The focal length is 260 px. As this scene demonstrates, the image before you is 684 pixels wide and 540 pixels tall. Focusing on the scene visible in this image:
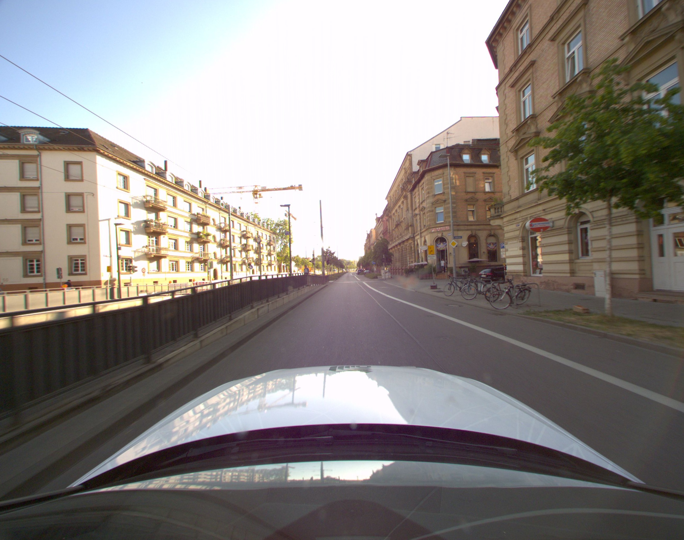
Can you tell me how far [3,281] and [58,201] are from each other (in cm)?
914

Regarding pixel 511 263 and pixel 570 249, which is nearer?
pixel 570 249

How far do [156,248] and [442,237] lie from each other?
3720 cm

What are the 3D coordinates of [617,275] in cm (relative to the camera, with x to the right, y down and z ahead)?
(1016, 27, 960)

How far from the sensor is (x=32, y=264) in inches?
1011

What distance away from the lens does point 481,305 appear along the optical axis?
10.2m

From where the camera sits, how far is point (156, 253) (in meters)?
34.3

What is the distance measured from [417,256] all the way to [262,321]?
34.4 m

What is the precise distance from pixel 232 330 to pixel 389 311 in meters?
5.39

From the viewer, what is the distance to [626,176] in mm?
6204

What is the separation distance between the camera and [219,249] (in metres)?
50.2

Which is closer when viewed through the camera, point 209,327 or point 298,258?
point 209,327

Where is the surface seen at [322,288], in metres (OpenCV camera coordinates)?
(-1.99, 1.64, 21.13)

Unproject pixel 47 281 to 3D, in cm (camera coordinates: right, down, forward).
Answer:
(-2993, 129, 2563)

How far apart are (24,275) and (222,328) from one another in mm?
35278

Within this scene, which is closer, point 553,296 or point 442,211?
point 553,296

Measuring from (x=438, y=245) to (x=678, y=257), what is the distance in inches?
905

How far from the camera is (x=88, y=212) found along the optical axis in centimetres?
2623

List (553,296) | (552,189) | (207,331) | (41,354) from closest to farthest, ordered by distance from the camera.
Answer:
1. (41,354)
2. (207,331)
3. (552,189)
4. (553,296)

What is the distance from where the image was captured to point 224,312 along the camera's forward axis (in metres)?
5.93

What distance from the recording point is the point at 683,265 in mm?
8061

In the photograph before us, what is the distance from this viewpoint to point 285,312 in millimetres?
9092

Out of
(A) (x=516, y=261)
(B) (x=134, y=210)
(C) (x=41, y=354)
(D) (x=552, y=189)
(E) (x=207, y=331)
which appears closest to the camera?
(C) (x=41, y=354)
